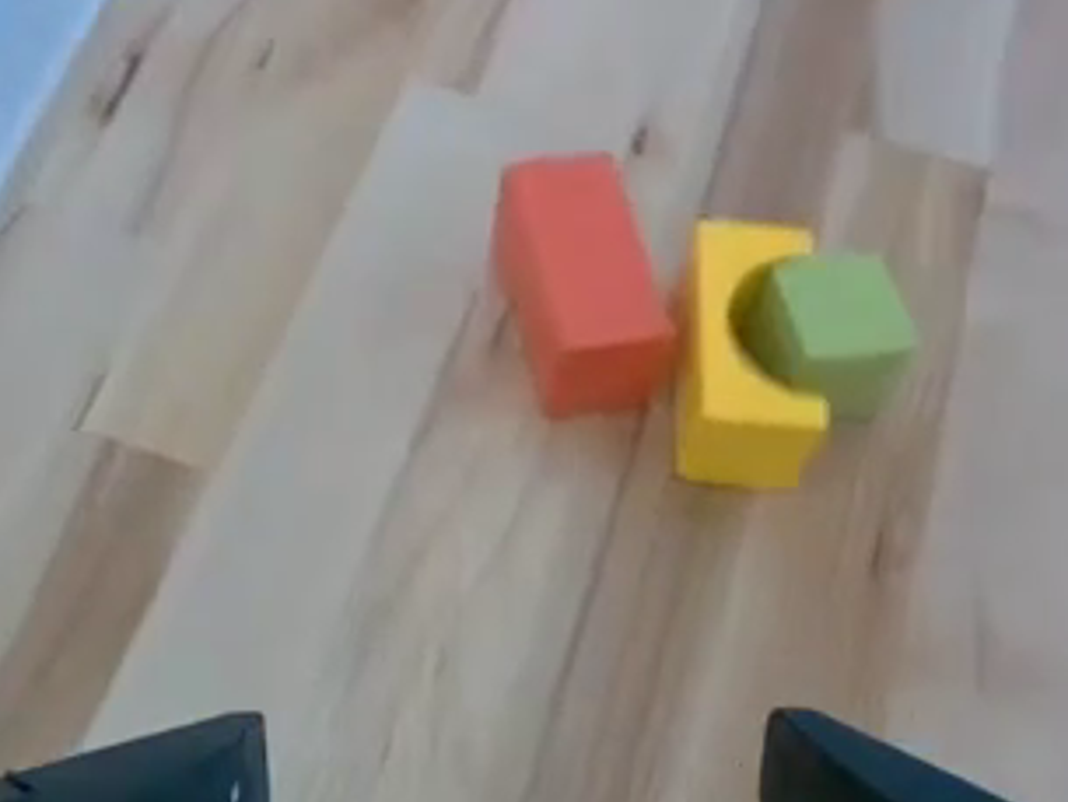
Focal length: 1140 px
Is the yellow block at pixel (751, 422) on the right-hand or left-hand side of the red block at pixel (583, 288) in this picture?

right

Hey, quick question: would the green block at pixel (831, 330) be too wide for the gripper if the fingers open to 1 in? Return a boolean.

true

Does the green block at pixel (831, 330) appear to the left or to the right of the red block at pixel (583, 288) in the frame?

right

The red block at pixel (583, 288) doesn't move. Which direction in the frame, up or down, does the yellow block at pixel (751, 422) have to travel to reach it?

up

